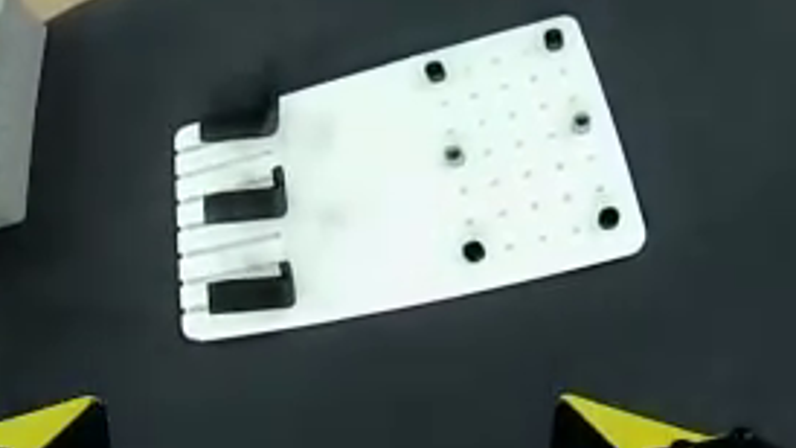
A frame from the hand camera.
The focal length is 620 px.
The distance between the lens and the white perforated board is 36 cm.
